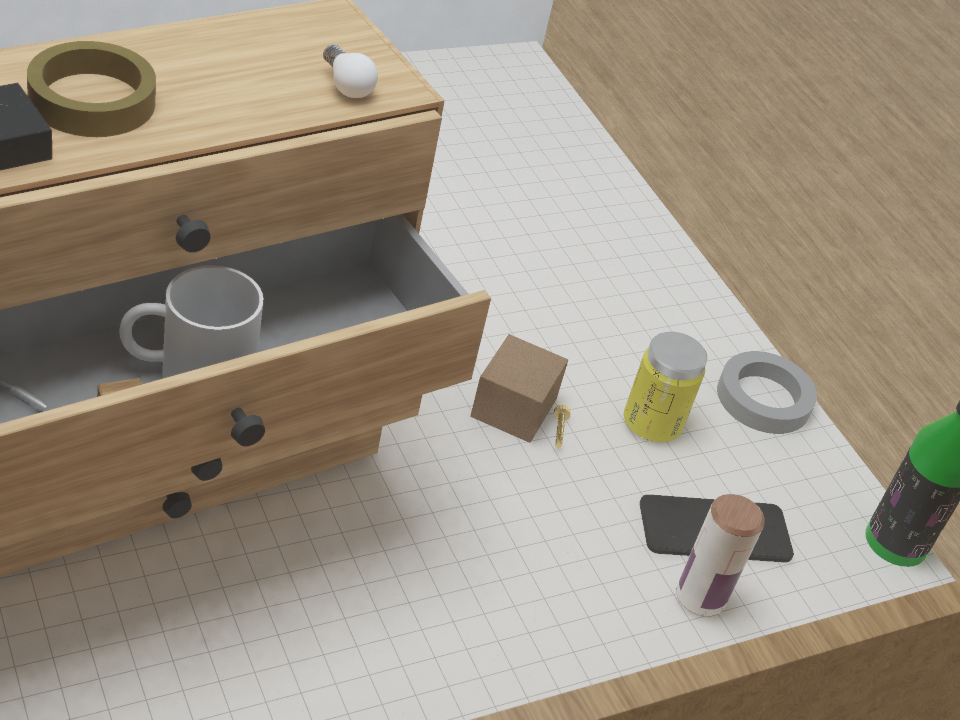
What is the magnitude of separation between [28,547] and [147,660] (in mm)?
153

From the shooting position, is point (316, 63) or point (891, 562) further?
point (891, 562)

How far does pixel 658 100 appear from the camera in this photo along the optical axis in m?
3.40

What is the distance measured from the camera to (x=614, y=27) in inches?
141.80

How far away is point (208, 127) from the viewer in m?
1.19

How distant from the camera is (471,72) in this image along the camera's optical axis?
7.034 feet

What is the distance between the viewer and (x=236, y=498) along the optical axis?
1478 millimetres

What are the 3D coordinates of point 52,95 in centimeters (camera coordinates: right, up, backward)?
(-33.0, 20.4, -114.1)

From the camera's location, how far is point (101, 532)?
4.589 ft

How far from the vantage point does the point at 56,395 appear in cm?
124.0

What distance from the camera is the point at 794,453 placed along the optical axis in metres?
1.68

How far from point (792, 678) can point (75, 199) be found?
63.4 cm

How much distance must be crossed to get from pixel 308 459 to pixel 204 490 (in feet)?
0.38

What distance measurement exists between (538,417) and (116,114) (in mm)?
621

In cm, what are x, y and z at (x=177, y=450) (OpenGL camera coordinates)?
(-24.3, -7.3, -118.8)

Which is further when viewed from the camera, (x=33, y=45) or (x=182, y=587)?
(x=182, y=587)

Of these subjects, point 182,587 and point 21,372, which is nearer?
point 21,372
